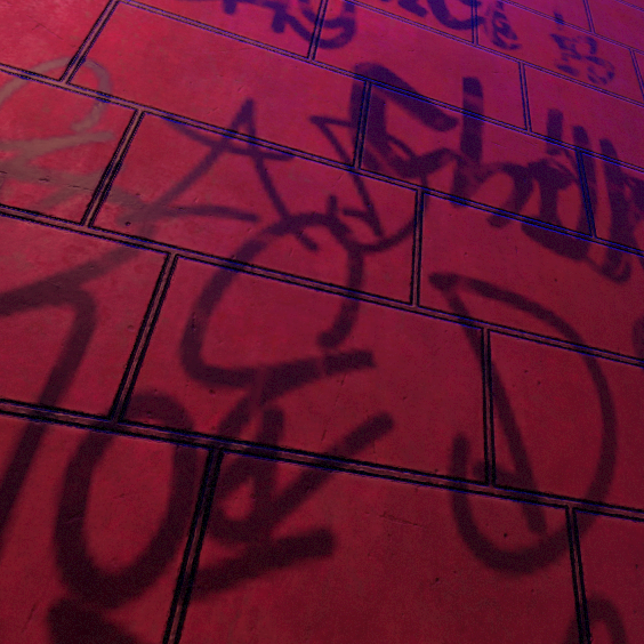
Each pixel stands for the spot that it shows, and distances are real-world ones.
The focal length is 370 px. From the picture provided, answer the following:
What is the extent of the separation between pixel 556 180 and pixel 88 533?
78.6 inches

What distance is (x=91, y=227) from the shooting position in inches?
40.3

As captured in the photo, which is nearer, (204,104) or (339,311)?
(339,311)

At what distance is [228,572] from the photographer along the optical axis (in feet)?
2.61

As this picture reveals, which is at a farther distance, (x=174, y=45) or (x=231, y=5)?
(x=231, y=5)

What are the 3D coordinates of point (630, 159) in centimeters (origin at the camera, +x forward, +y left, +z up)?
(177, -145, 76)

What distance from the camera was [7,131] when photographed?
1.08 m

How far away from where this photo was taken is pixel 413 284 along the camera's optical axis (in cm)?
121

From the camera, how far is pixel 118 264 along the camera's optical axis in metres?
1.00

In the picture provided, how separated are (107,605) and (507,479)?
3.35ft

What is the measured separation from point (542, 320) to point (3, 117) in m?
1.83

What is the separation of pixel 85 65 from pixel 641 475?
7.31 ft

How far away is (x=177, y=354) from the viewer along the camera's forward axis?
3.11ft

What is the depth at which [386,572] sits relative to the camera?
0.87m

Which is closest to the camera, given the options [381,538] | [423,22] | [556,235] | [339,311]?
[381,538]

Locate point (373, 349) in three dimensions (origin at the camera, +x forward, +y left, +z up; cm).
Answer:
(109, -15, -8)

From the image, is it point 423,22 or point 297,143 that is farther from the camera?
point 423,22

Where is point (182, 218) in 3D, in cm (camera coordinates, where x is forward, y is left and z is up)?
(110, 42, 31)

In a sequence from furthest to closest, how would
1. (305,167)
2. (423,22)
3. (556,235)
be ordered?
(423,22) → (556,235) → (305,167)

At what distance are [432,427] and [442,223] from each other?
732 mm

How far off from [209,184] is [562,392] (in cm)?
131

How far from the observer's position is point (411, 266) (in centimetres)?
123

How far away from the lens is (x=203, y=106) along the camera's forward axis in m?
1.29
